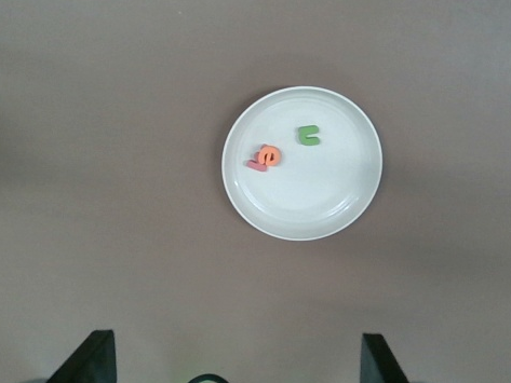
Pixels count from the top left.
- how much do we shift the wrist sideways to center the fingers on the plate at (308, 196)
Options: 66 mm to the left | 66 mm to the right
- 66 mm to the right
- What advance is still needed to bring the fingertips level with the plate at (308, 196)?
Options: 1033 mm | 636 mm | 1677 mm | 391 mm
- 391 mm
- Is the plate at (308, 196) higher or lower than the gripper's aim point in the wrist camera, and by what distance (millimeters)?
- 6 mm up
